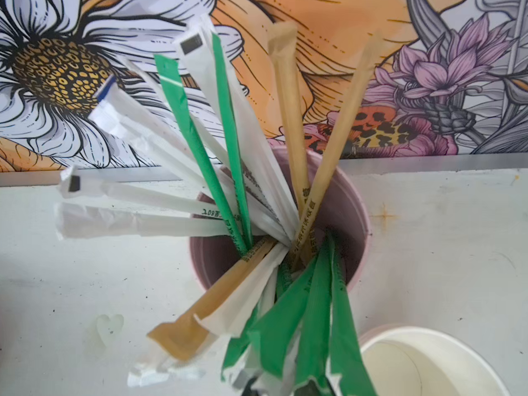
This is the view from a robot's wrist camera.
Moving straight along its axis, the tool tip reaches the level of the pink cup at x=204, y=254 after eighty-seven millimetres.
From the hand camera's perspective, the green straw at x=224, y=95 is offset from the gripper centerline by eighty-two millimetres up.
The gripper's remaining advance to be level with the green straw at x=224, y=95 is eighty-one millimetres.
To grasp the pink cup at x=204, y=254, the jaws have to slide left.
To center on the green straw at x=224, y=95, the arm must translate left.
